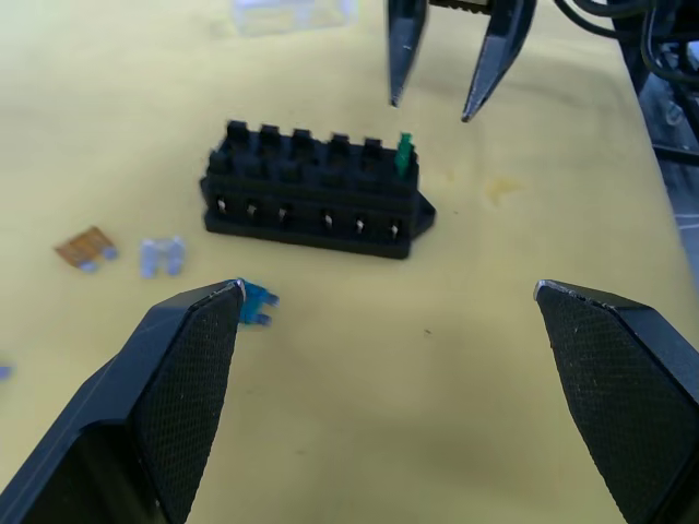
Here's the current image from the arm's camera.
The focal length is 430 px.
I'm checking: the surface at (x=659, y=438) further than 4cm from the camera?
Yep
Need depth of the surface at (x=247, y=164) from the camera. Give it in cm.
Approximately 18.1cm
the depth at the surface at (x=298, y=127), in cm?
Approximately 24.3cm
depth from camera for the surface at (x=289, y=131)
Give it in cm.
Approximately 24.1cm
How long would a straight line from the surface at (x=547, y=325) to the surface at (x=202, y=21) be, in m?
Approximately 0.359m
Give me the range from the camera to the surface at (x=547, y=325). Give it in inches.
Approximately 4.0in
